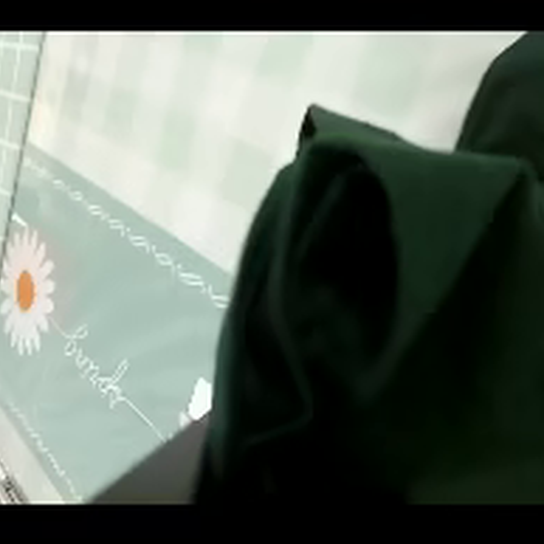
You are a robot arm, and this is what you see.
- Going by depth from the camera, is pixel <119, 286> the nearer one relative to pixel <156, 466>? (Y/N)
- N.
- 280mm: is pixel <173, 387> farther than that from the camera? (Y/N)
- Y.
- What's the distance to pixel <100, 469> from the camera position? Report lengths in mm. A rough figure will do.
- The z-distance from the camera to pixel <100, 469> is 524mm.
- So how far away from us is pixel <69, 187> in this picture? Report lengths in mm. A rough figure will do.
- Looking through the camera, pixel <69, 187> is about 577mm away.
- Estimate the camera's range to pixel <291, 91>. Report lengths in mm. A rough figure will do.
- Pixel <291, 91> lies at roughly 373mm from the camera.
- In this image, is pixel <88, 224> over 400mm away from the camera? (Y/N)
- Y.
